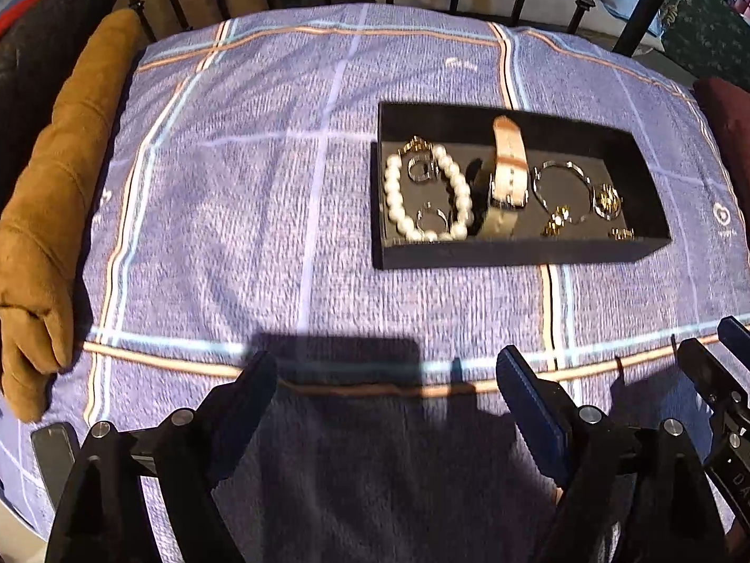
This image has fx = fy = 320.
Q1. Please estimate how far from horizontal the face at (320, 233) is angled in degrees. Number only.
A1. 0

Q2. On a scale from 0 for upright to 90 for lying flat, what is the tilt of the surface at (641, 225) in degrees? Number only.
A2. 4

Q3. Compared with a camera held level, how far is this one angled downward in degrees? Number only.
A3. 75

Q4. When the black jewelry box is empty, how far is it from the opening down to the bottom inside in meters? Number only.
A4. 0.036

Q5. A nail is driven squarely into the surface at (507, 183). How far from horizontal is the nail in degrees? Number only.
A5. 68

